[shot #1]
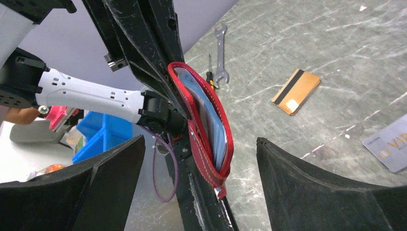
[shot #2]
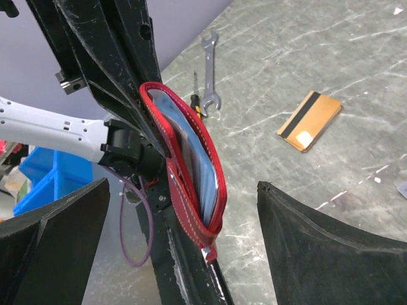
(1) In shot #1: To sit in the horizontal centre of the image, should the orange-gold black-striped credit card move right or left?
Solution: Left.
